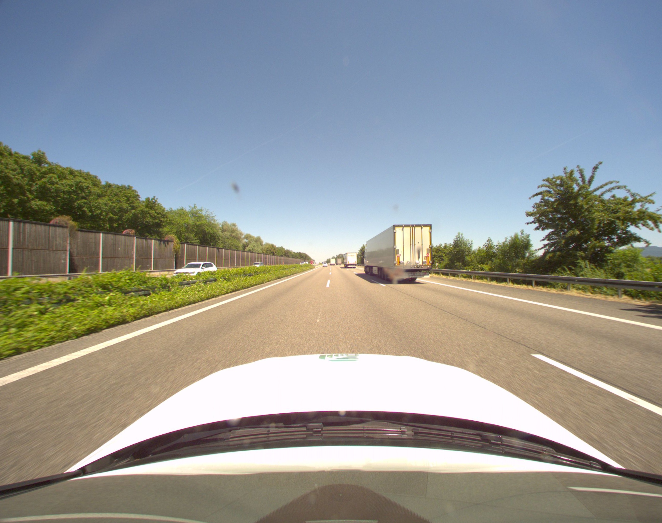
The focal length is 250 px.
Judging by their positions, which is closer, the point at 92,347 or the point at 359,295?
the point at 92,347

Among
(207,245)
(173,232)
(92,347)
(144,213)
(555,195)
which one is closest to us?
(92,347)

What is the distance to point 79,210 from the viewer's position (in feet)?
88.4

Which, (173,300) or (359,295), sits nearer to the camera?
(173,300)

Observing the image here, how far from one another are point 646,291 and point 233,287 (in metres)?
18.6

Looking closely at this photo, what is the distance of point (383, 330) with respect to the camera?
558 cm

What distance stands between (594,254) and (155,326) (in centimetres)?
2219

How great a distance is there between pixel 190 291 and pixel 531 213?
2115cm

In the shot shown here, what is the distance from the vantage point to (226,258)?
63.5 meters

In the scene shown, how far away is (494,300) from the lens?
943cm

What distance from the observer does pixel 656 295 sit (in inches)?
378

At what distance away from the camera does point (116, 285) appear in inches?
307

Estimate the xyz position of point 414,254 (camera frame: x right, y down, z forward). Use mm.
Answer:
(5012, -312, 15727)

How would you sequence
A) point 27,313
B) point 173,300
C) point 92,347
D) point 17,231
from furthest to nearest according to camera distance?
point 17,231 → point 173,300 → point 27,313 → point 92,347

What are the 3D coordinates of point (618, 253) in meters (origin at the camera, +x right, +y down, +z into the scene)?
(14.22, -0.34, 12.44)

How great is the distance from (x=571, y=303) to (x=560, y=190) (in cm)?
1027

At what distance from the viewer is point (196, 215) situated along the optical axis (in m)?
51.1

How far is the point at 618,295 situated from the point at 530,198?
834 cm

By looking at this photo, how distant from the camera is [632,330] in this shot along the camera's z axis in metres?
5.20

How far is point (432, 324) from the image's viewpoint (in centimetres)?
616

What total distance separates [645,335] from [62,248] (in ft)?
124

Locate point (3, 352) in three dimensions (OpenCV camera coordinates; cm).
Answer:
(-568, 155, 423)

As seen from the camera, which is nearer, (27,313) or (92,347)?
(92,347)
